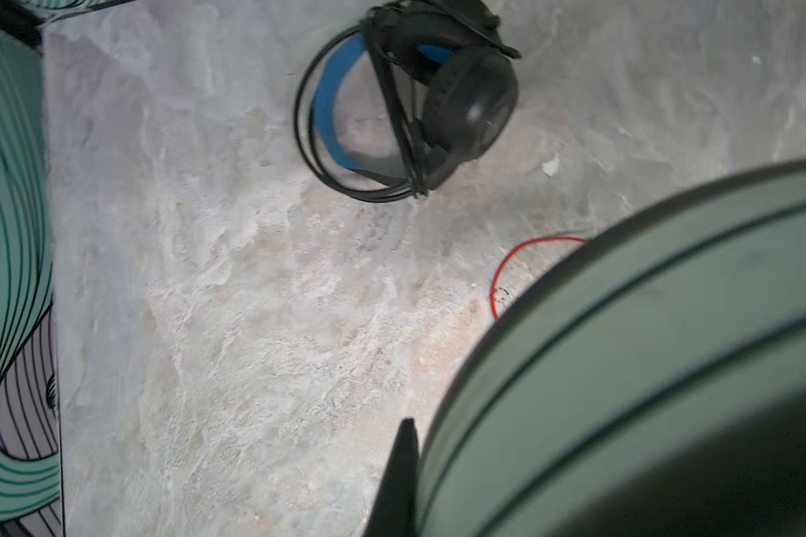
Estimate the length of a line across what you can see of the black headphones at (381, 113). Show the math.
Actual span ≈ 23.0 cm
Edge pixels: (309, 167), (497, 29)
Apparent span = √((497 − 309)² + (167 − 29)²) = 233 px
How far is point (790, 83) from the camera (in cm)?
38.0
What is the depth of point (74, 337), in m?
0.383
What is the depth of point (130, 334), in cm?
38.1
